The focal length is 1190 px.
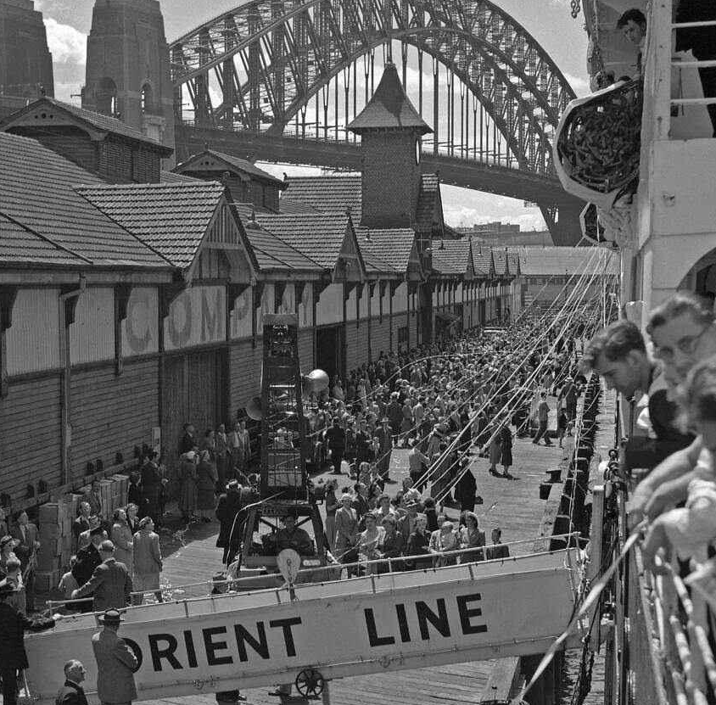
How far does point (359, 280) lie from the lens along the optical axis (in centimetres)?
4049

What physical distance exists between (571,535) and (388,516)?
523 centimetres

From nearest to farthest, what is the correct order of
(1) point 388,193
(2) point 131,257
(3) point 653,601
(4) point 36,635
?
(3) point 653,601 → (4) point 36,635 → (2) point 131,257 → (1) point 388,193

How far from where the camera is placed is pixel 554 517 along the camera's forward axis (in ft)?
70.5

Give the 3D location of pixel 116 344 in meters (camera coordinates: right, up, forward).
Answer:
(-4.45, 0.16, 21.91)

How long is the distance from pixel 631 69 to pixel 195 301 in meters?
12.8

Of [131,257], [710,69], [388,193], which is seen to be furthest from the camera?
[388,193]

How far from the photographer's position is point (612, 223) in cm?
1294

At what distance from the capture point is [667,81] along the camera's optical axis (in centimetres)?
701

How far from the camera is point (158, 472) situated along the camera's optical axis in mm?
21211

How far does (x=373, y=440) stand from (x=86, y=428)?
888cm

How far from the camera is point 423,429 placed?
3004cm

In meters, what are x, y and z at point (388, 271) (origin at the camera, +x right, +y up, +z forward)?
(1.19, 3.13, 46.27)

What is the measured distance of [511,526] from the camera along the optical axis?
22.9 meters

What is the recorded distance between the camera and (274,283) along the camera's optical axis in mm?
32311

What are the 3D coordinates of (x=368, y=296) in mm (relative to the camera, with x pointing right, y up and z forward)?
(391, 2082, 44678)

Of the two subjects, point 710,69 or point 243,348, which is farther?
point 243,348

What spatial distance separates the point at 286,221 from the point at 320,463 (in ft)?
46.3

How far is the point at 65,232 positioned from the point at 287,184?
3623 cm

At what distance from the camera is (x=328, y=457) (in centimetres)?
2826

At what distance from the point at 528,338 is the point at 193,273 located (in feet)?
52.9

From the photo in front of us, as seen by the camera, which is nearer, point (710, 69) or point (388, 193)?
point (710, 69)

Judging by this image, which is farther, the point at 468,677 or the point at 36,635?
the point at 468,677
